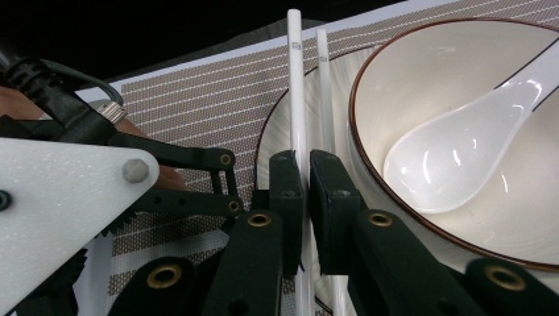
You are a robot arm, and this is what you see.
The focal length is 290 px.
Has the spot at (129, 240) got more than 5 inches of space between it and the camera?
yes
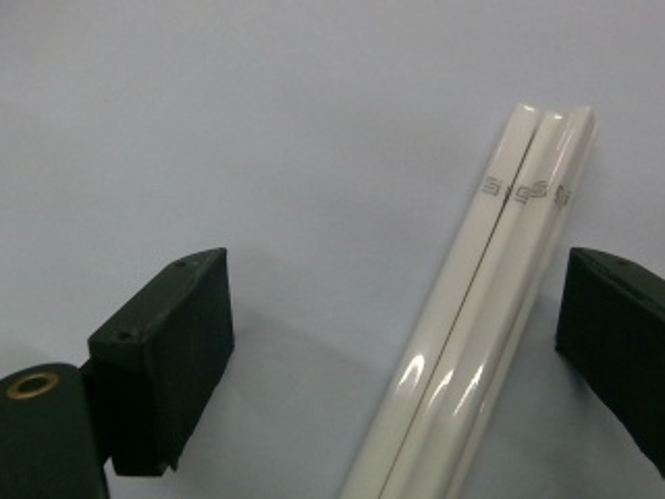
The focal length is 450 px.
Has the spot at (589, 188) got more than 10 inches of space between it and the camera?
no
